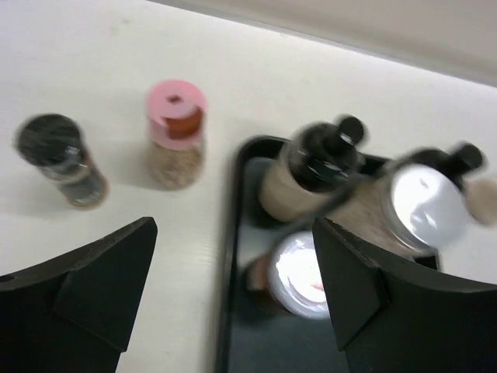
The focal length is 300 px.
Compared with the jaws, the grey-lidded jar @ (49, 141) is off to the left.
Seen from the wrist camera, the small black-capped bottle @ (314, 163) is offset from the fingertips by 2.4 in right.
The side-to-side move that centers the gripper on the pink-capped bottle @ (176, 102) is 1.8 in left.
Seen from the wrist camera, the black tray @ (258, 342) is offset from the fingertips by 0.8 in right.
The grey-lidded jar @ (49, 141) lies ahead of the gripper tips, along the gripper axis, by 2.9 in.
Depth-wise, along the approach, the pink-capped bottle @ (176, 102) lies in front of the fingers by 4.7 in.
